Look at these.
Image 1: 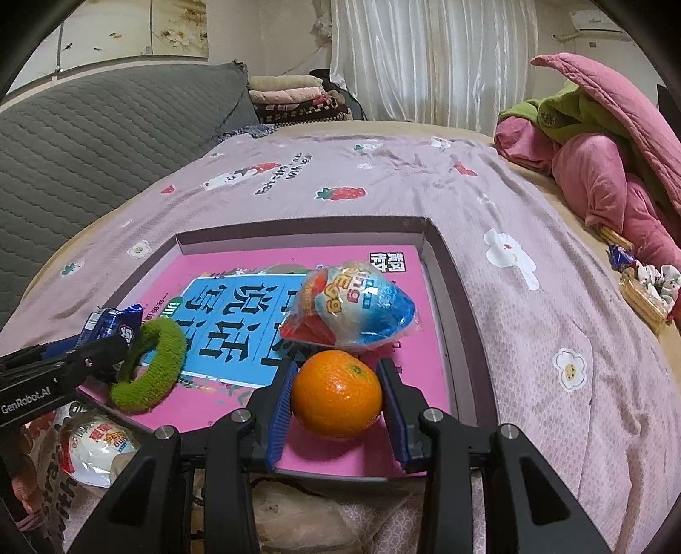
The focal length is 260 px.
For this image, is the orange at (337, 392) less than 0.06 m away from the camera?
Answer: no
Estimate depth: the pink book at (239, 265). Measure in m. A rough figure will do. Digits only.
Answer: 0.25
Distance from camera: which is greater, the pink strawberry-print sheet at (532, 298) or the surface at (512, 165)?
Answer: surface at (512, 165)
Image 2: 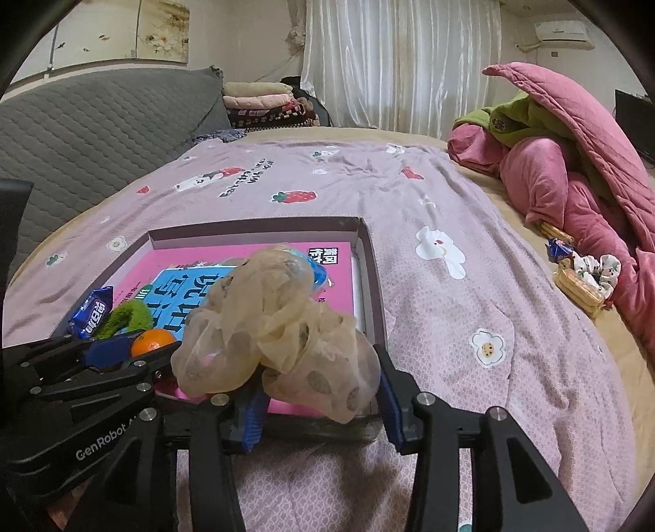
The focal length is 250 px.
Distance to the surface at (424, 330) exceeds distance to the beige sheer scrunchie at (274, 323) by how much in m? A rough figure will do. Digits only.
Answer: 0.09
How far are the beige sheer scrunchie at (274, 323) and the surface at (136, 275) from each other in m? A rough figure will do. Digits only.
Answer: 0.28
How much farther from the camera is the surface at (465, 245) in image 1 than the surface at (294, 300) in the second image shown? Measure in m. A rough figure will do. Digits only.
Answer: 0.15
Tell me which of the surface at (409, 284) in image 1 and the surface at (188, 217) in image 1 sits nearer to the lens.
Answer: surface at (409, 284) in image 1
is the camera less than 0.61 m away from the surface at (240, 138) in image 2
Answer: no
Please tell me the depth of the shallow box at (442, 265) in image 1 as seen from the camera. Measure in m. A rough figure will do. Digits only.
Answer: 0.19
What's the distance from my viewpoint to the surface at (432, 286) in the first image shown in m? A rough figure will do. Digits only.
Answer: 0.20
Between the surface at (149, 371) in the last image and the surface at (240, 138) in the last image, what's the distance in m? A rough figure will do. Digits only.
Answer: 1.50
